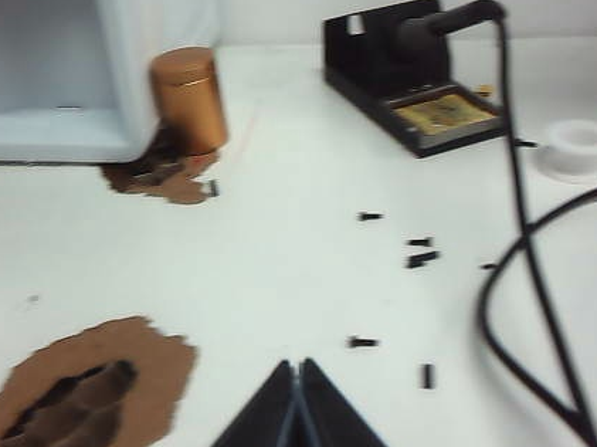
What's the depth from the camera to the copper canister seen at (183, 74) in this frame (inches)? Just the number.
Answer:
17.8
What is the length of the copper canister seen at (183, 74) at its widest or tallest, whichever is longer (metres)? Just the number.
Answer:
0.077
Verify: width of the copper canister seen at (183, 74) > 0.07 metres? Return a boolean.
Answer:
False
